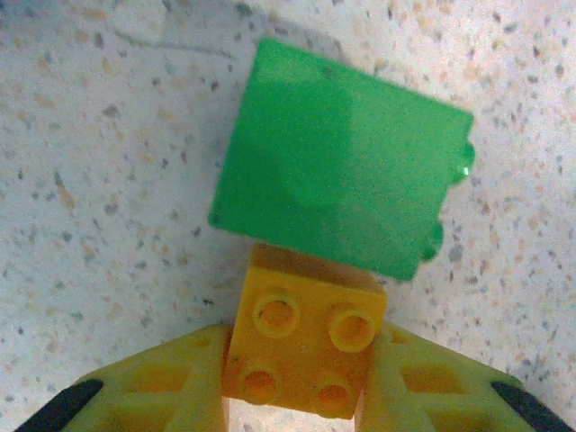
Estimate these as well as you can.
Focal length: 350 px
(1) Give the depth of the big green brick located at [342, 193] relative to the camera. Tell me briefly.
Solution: I'd estimate 59 millimetres.
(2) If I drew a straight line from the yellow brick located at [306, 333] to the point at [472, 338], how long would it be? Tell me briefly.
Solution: It's about 59 millimetres.
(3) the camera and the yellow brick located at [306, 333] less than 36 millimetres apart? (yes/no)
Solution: No.
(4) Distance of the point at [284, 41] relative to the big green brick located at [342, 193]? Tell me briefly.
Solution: It comes to 46 millimetres.
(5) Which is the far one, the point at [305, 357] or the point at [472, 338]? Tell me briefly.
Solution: I'd go with the point at [472, 338].
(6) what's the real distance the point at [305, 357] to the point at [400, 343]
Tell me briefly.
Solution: They're about 22 millimetres apart.
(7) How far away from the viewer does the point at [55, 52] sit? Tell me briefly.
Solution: 80 millimetres, roughly.
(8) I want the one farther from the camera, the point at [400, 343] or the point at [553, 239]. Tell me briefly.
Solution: The point at [553, 239] is more distant.
